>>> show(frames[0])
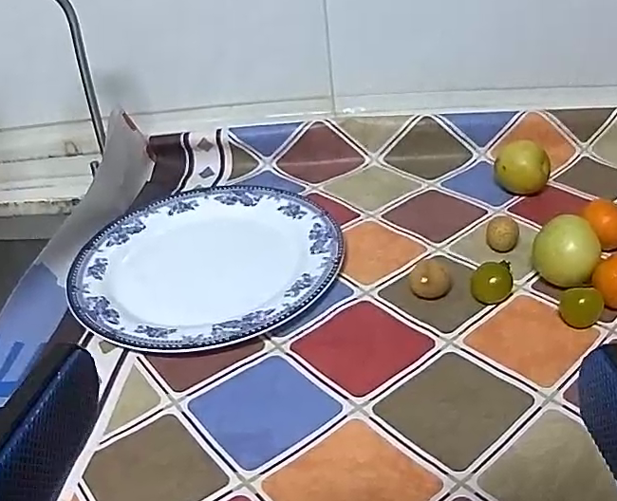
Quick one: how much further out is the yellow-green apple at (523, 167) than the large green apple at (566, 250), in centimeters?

10.9 centimeters

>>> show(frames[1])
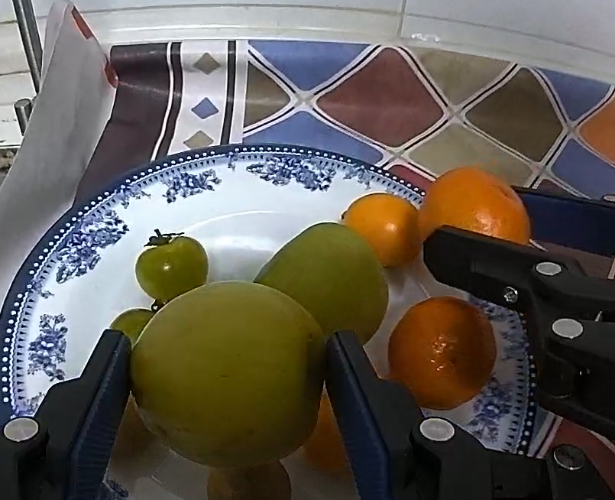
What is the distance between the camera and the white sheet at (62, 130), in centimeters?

20.8 centimeters

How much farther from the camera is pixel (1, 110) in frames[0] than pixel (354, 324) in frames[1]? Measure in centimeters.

46.3 centimeters

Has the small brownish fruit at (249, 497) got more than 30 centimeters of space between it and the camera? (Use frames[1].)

No

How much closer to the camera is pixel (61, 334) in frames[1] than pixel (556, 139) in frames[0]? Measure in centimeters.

37.8 centimeters

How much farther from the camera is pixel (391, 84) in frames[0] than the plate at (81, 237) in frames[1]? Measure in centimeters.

37.8 centimeters

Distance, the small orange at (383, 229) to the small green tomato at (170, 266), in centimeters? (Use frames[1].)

8.9 centimeters

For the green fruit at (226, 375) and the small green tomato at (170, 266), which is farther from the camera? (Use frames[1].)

The small green tomato

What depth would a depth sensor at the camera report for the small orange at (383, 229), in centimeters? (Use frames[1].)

19.8 centimeters

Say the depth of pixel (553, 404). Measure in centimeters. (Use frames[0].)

30.1 centimeters

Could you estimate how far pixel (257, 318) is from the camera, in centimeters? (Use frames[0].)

37.9 centimeters

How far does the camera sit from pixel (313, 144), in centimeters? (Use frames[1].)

27.4 centimeters

